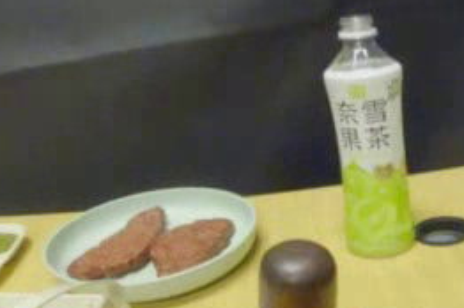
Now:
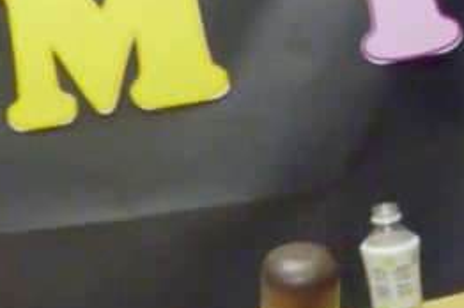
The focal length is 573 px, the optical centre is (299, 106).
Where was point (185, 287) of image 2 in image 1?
[138, 139]
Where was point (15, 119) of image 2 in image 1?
out of view
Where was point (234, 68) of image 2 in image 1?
out of view
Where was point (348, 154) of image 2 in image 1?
out of view
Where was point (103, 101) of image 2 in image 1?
out of view
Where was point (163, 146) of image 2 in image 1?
out of view
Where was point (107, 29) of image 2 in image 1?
out of view
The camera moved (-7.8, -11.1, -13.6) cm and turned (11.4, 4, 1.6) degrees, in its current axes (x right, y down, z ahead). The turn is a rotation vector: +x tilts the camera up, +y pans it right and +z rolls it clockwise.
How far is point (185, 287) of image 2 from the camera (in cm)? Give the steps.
Match in image 1: (138, 139)
Lens distortion: too large to triangulate
Depth by eye ≈ 82.2 cm
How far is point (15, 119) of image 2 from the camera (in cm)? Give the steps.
Match in image 1: out of view, so can't triangulate
Depth by eye ≈ 81.0 cm
